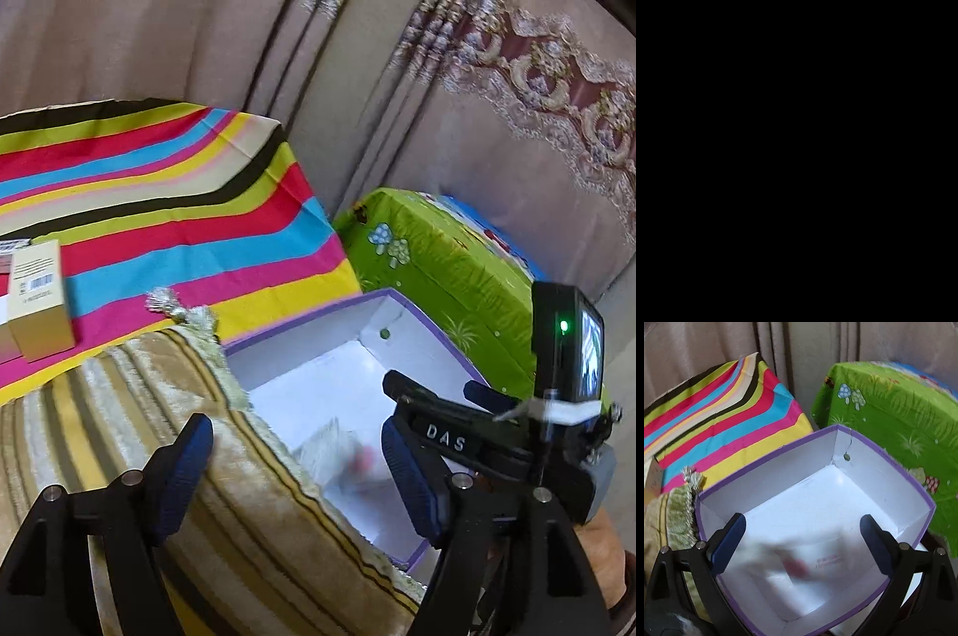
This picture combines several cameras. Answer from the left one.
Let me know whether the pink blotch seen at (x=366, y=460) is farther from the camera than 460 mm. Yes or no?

no

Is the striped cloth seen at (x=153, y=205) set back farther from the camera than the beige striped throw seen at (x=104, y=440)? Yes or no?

yes

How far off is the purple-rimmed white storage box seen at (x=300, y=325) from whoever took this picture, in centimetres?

31.5 cm

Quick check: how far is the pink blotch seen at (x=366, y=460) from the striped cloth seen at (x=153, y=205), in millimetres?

454 mm

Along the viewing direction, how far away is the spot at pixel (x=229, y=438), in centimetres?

13.0 cm

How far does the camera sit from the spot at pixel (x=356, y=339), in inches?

19.4 in

